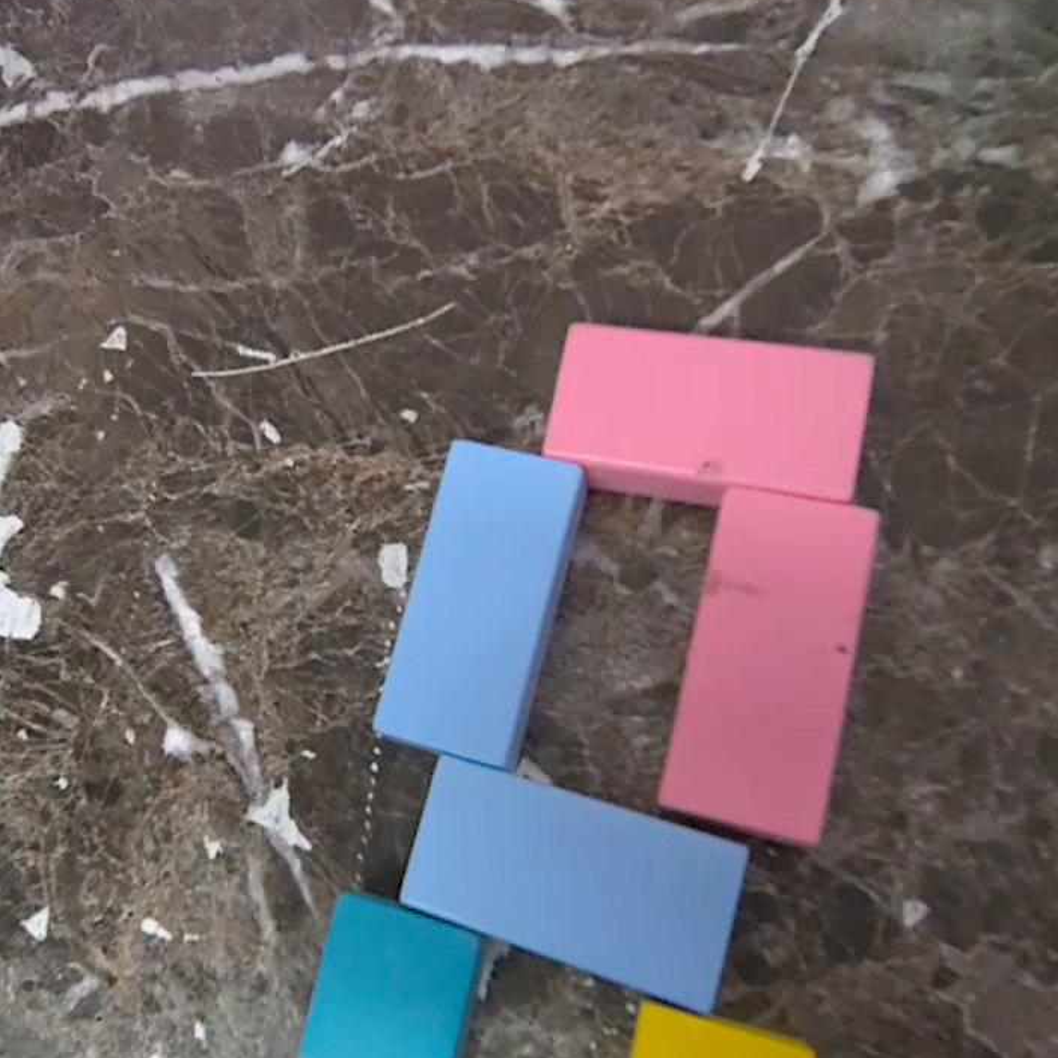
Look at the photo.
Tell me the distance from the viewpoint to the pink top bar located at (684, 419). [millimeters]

Approx. 204 millimeters

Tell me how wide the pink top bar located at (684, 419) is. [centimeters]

Approx. 3.1 centimeters

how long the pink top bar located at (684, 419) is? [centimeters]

Approx. 6.0 centimeters

